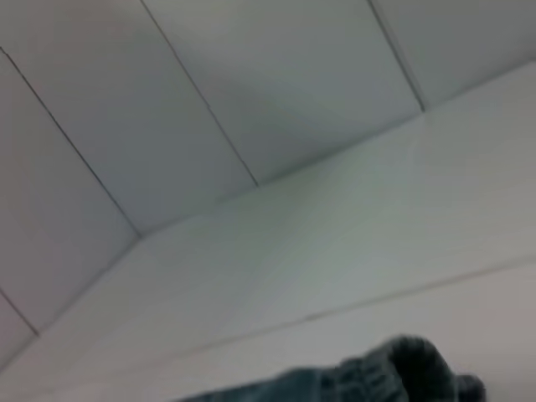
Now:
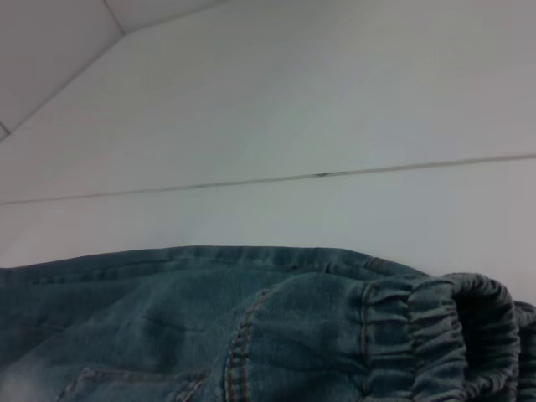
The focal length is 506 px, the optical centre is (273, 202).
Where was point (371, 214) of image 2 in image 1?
[350, 342]
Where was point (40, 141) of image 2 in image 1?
[65, 338]
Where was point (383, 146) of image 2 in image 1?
[356, 287]
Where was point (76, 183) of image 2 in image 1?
[98, 367]
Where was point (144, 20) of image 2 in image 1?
[157, 223]
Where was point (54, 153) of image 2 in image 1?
[78, 346]
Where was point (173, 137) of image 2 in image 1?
[184, 312]
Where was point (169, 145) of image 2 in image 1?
[180, 319]
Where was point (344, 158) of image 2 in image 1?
[326, 302]
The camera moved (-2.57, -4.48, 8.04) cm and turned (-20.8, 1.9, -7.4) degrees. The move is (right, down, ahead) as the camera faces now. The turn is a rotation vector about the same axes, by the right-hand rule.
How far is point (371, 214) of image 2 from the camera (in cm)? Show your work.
Match in image 1: (350, 342)
Lens distortion: small
Corrected for the turn = (350, 342) rotated by (20.8, -1.9, 7.4) degrees = (324, 162)
Shift in y = 162 − 214 = -52 px
Pixels from centre = 162 − 202 = -40 px
Depth = (focal length × move down − pixels from centre × move ahead) ÷ shift = (506 × (-4.48) − (-40) × 8.04) ÷ (-52) = (-2266.88 − (-321.6)) ÷ (-52) = -1945.28 ÷ (-52) = 37.4 cm
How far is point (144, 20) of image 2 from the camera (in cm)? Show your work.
Match in image 1: (157, 223)
Lens distortion: small
Corrected for the turn = (157, 223) rotated by (20.8, -1.9, 7.4) degrees = (142, 15)
Shift in y = 15 − 20 = -5 px, too small to triangulate
Depth by eye ≈ 107.8 cm
